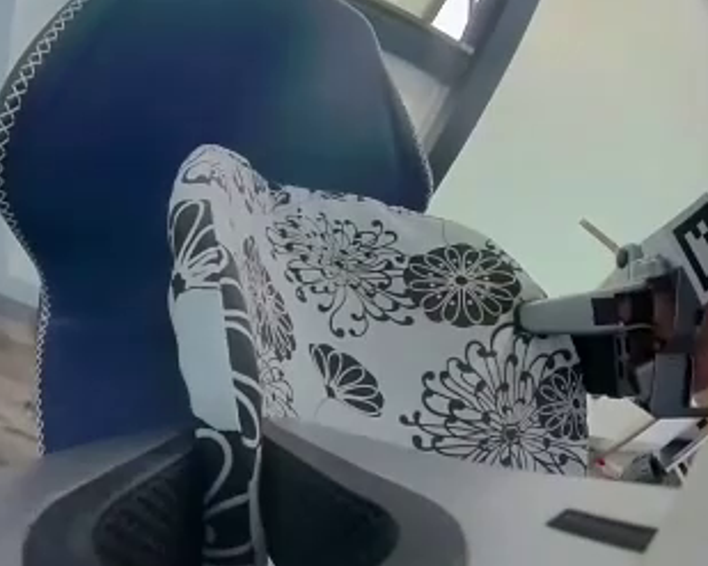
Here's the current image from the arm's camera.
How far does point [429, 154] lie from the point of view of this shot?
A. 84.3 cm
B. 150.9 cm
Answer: A
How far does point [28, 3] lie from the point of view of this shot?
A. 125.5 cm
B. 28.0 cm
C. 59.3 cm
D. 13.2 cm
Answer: B
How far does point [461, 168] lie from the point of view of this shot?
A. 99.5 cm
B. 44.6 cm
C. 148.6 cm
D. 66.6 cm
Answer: A
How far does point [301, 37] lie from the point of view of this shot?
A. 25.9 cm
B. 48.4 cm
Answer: A
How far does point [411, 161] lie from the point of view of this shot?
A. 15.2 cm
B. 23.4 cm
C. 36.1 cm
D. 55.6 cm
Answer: C
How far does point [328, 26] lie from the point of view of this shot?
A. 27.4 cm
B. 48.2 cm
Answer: A
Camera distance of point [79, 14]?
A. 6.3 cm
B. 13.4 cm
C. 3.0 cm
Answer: B
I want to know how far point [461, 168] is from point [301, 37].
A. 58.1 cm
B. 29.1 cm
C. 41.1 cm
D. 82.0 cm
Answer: D
